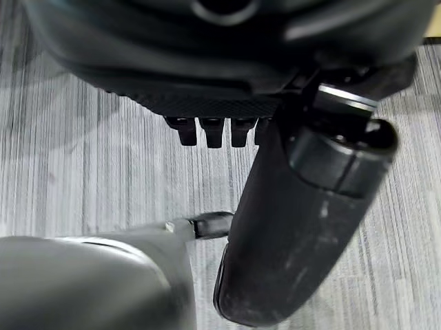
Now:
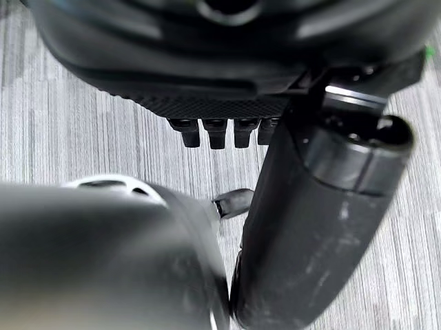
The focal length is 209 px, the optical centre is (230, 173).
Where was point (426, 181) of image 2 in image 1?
out of view
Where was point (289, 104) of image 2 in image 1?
on the gripper
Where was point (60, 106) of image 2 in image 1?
[148, 138]
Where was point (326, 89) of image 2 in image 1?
moved
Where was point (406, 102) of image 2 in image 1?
out of view
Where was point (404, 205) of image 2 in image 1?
out of view
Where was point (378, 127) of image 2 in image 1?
on the gripper
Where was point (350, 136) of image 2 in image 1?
on the gripper
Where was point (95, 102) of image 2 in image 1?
hidden
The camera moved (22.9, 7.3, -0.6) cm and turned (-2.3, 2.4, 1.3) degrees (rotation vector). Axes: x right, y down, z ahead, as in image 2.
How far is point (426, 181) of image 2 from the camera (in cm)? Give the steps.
In image 1: out of view, so can't triangulate
Depth ≈ 63.2 cm
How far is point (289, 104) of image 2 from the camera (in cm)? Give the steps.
In image 1: it moves with the camera, so can't triangulate
Depth ≈ 6.1 cm
